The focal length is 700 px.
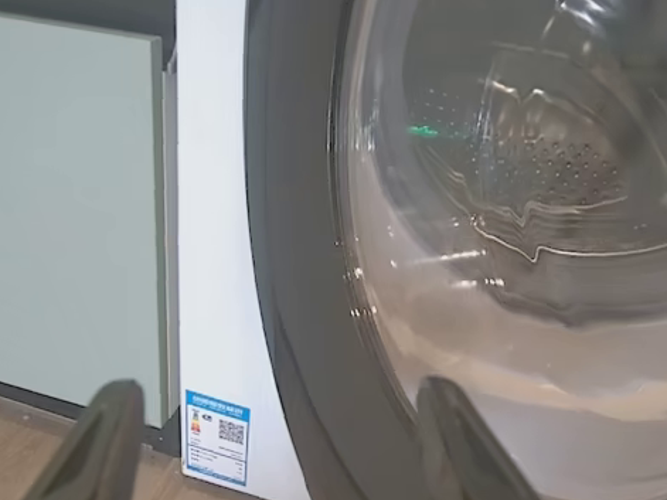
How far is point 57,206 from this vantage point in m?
0.608

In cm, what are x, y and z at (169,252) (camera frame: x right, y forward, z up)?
(-14.4, 60.3, -0.3)

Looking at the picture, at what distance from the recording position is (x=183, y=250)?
0.594m

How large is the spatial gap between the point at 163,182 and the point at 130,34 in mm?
114

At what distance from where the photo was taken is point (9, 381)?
0.743 m

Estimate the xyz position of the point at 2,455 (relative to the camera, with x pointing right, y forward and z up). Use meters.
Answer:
(-0.385, 0.772, -0.237)

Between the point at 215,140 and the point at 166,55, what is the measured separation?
0.070 metres

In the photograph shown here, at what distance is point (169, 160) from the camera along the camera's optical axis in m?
0.561

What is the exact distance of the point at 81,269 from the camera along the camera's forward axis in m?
0.634

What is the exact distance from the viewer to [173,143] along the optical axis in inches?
21.78

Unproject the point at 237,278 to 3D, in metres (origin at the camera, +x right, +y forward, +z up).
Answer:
(-0.084, 0.595, -0.024)

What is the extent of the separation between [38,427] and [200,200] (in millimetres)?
435

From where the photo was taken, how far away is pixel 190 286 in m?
0.610

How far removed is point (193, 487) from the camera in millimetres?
752

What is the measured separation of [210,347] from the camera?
636 mm
